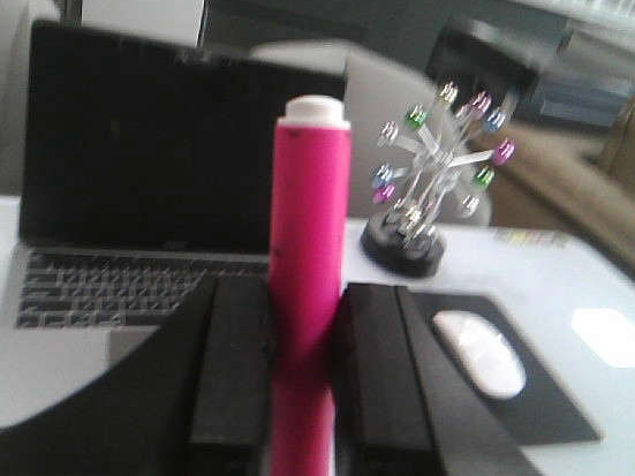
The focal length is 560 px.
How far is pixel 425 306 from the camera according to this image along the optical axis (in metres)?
0.644

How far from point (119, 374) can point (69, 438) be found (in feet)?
0.049

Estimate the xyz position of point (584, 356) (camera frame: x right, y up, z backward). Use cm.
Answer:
(29.8, -13.1, -65.4)

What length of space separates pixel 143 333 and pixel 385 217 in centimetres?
35.7

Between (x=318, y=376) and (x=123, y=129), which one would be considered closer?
(x=318, y=376)

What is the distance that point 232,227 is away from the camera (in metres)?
0.607

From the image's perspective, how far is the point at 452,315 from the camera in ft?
2.019

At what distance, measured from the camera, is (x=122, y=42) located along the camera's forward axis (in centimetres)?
49.0

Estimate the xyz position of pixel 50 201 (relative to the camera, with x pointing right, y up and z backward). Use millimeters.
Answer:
(-252, 35, -530)

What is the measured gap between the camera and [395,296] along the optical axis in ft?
0.361

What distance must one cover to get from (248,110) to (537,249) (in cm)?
51.7

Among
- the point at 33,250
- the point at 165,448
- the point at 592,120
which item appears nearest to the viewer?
the point at 165,448

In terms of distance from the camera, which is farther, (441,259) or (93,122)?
(441,259)

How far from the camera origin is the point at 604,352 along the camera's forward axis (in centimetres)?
67.5

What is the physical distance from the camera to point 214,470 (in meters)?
0.076

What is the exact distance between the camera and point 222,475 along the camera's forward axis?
76mm

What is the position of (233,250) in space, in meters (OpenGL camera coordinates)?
(-0.092, -0.014, -0.616)

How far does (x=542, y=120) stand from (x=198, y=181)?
5.161 ft

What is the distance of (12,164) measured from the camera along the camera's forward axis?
2.679 feet

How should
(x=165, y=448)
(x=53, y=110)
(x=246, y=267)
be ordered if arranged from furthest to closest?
(x=246, y=267), (x=53, y=110), (x=165, y=448)

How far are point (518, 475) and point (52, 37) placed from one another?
1.676 feet

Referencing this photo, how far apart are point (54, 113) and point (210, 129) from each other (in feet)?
0.459
